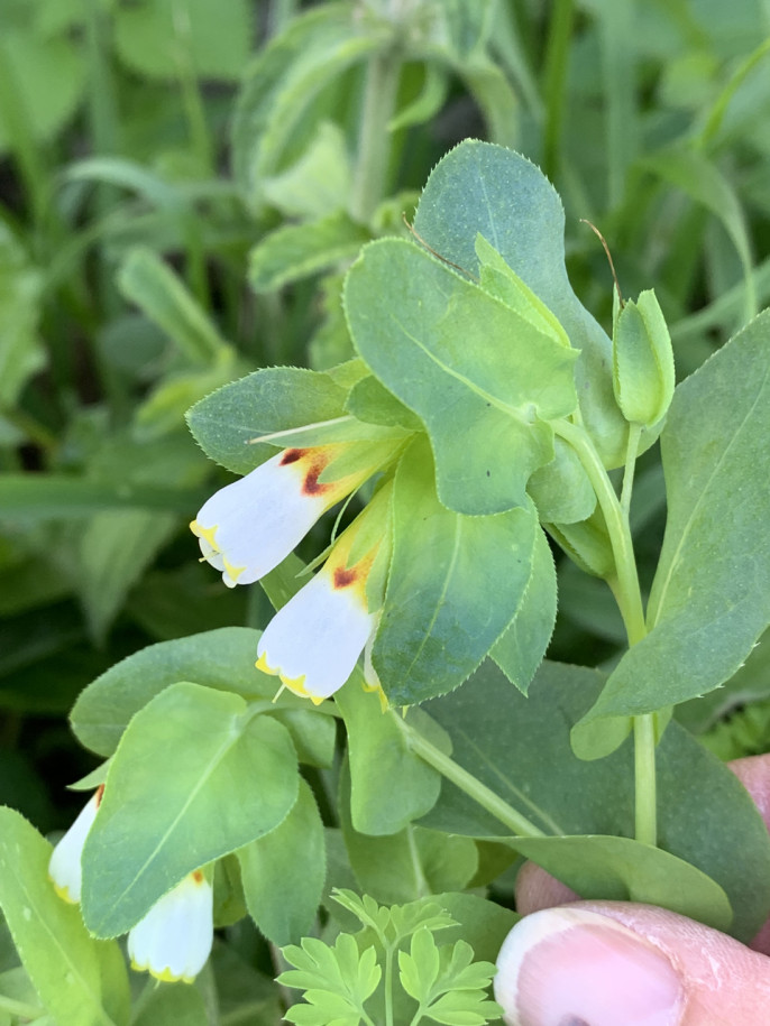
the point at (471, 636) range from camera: 13 cm
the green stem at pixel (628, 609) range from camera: 15 cm
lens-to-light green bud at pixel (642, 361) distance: 14 cm
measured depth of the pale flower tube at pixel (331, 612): 14 cm
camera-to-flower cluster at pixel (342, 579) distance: 14 cm
